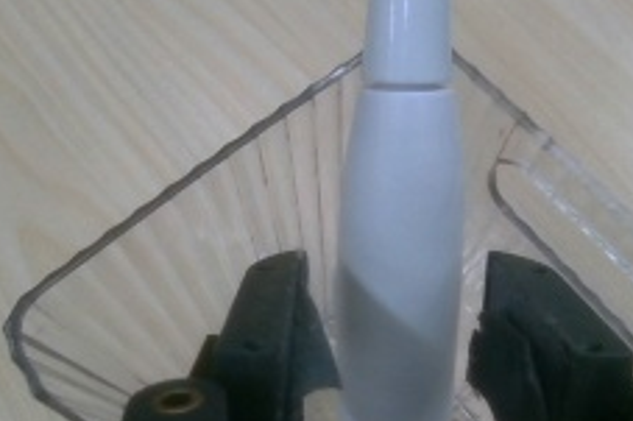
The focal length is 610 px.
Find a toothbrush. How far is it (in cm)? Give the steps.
Position in the image: (402, 163)
Opposite edges: (342, 257), (462, 261)
Size in the image = √((462 − 342)² + (261 − 257)²) = 120 px
Physical size ≈ 1.7 cm
Distance = focal length × physical size / size in the image = 610 × 1.7 / 120 = 8.6 cm
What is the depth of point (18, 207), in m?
0.22
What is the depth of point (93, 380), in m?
0.20
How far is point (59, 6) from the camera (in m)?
0.26
